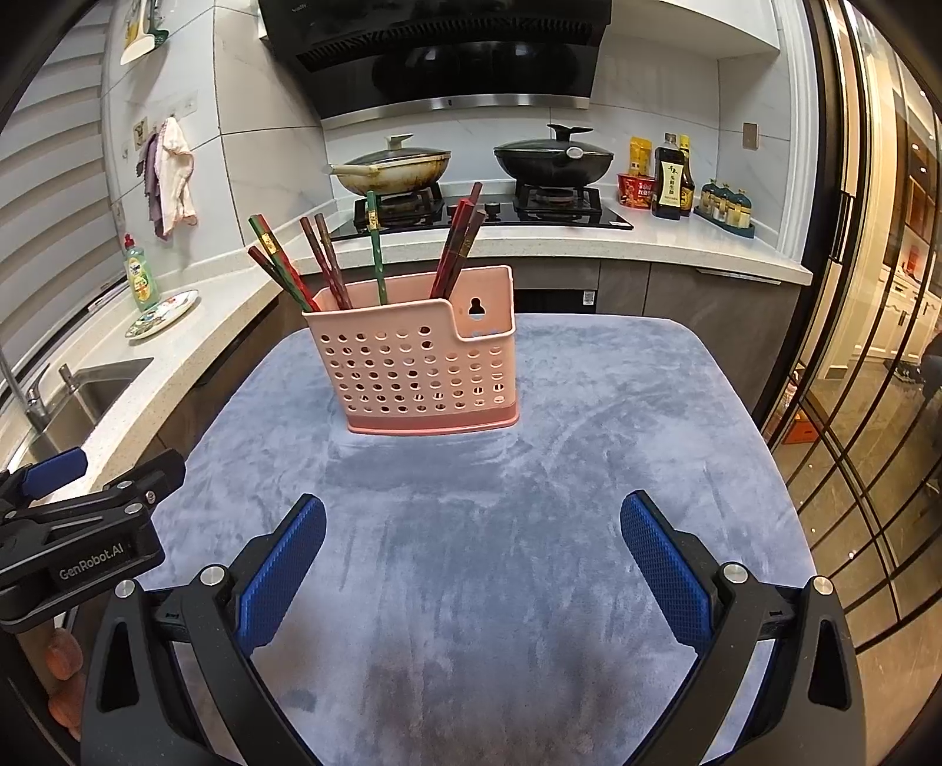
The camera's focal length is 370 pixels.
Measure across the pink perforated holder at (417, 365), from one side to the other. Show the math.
Actual size ≈ 15.8 cm
Edge pixels: (405, 275), (423, 434)
Apparent size = √((423 - 405)² + (434 - 275)²) = 160 px
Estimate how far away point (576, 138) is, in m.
0.972
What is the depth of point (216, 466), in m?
0.347
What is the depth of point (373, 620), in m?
0.222
